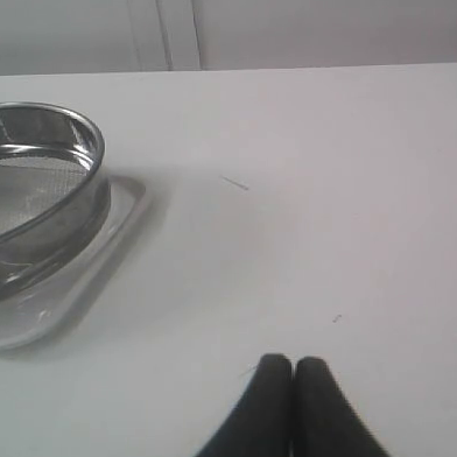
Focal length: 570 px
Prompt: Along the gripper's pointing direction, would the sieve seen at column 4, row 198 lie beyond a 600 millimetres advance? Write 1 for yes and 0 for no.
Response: 0

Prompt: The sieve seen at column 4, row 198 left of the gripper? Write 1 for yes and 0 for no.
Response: 1

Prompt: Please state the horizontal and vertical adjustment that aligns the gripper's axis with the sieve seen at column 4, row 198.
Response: left: 228 millimetres and down: 57 millimetres

